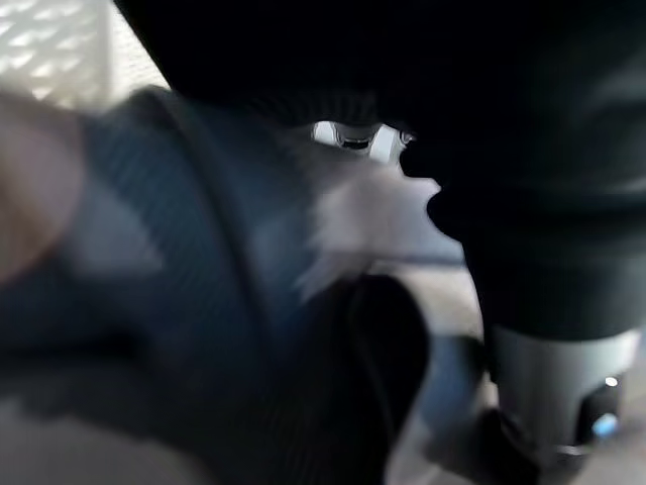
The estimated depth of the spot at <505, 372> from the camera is 7.2 cm.
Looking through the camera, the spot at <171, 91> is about 9.2 cm away.
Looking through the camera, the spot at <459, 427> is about 8.2 cm away.
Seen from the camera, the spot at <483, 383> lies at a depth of 8.6 cm.
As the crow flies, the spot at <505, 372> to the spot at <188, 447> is 10.0 cm.
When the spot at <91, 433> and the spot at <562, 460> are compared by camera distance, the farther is the spot at <91, 433>.
